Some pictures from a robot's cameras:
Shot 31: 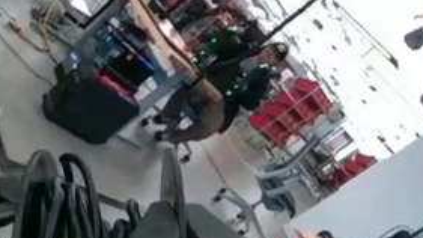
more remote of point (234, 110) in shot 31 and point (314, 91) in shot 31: Point (314, 91) in shot 31
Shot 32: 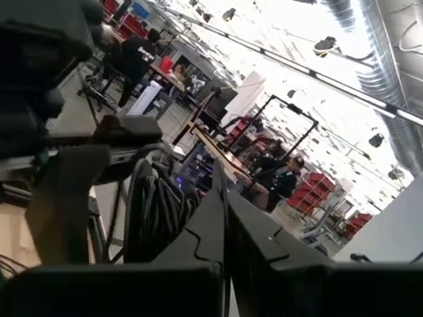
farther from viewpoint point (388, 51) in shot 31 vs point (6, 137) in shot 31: Point (388, 51) in shot 31
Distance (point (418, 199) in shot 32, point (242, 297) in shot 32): 529 cm
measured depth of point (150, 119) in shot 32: 18 cm
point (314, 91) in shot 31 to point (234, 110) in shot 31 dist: 138 cm
